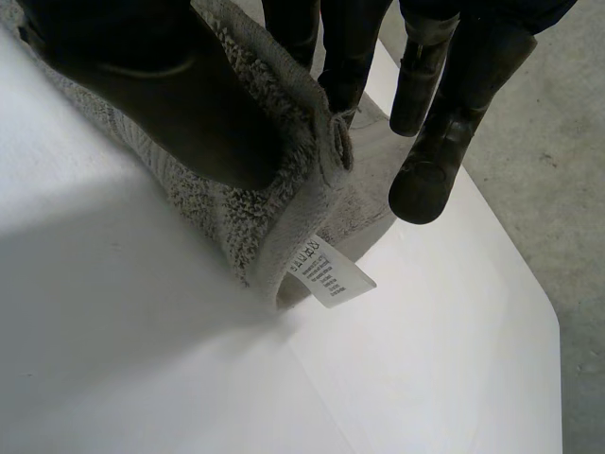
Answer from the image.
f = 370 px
Comparing the spot at pixel (497, 373) and the spot at pixel (571, 358), the smaller distance from the camera belongs to the spot at pixel (497, 373).
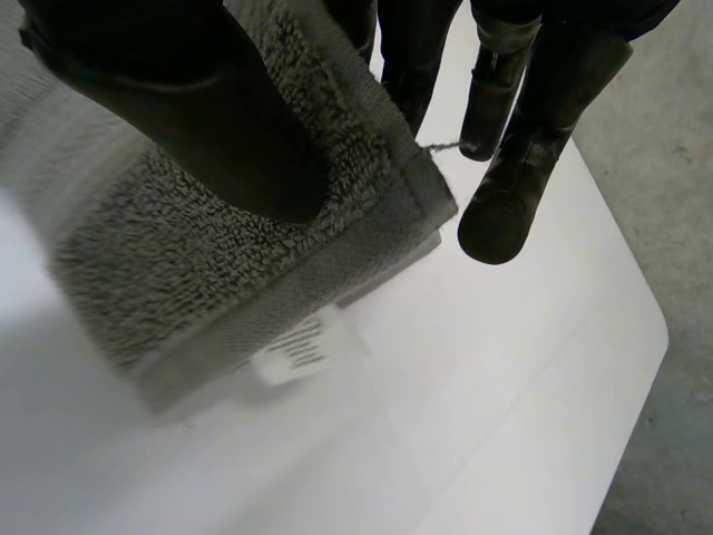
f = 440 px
Comparing the spot at pixel (313, 402) and the spot at pixel (703, 338), the smaller distance from the camera belongs to the spot at pixel (313, 402).
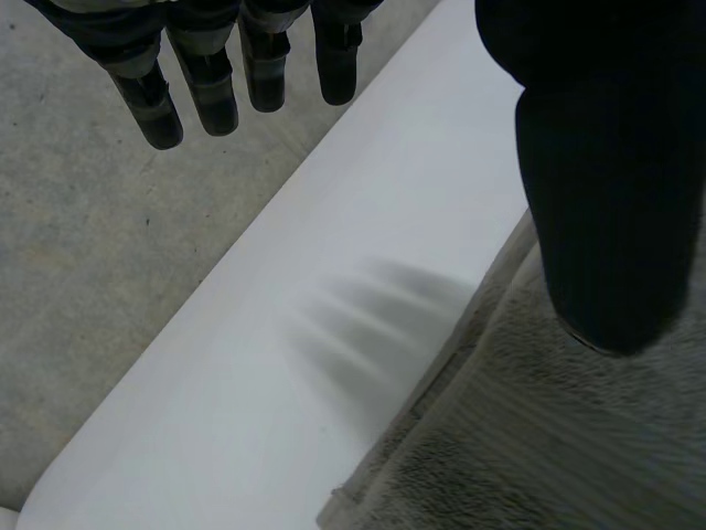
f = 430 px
Comparing the spot at pixel (399, 127) and the spot at pixel (312, 369), the smaller distance from the camera belongs to the spot at pixel (312, 369).
